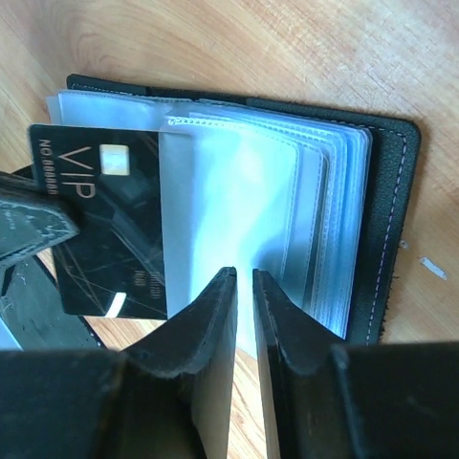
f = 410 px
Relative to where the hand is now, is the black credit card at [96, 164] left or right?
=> Left, I think.
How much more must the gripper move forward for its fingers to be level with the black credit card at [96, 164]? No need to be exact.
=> 2 cm more.
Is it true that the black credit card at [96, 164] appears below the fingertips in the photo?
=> No.
